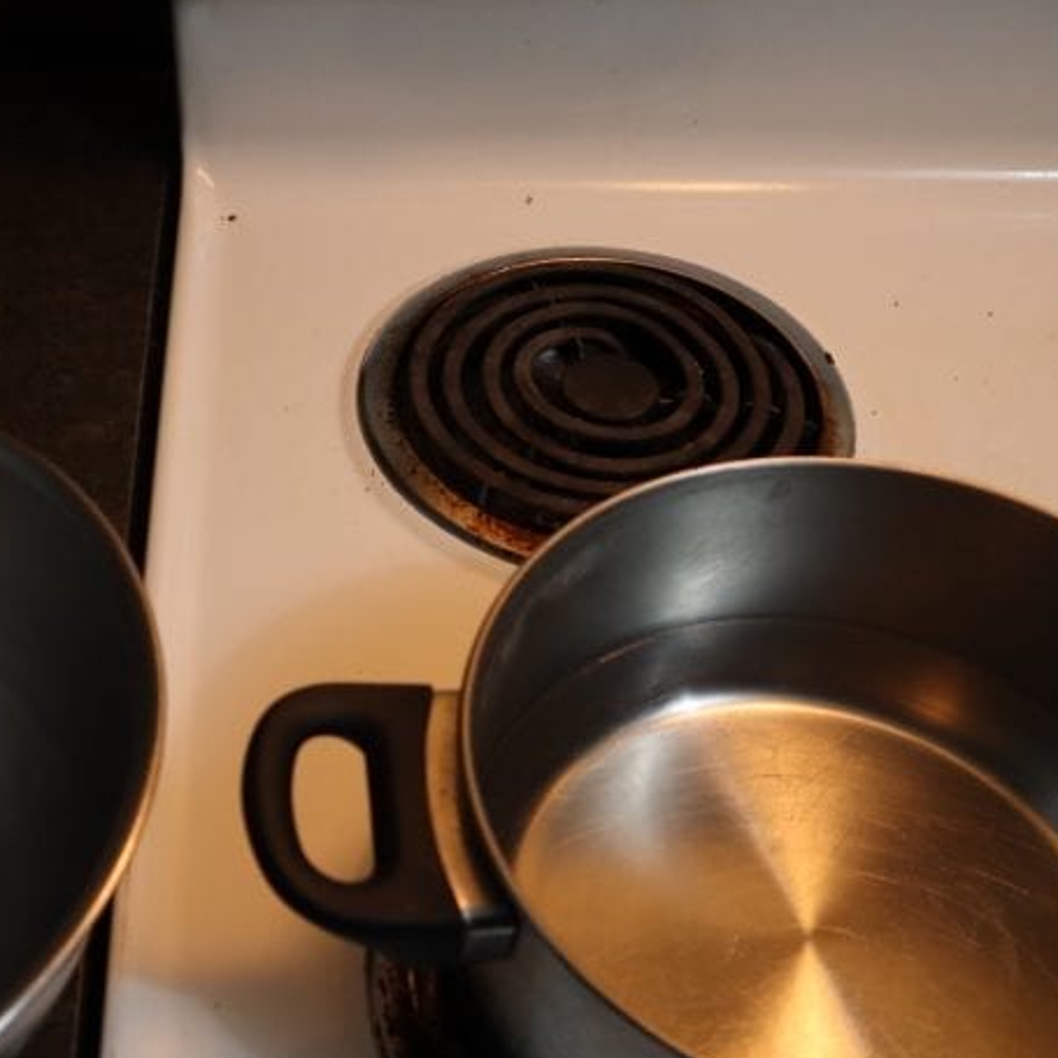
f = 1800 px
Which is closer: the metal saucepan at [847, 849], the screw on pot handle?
The screw on pot handle
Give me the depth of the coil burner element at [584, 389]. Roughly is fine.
629 mm
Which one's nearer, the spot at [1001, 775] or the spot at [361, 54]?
The spot at [1001, 775]
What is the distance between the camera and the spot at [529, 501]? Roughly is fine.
590 mm
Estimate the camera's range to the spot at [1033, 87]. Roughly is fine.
677 mm
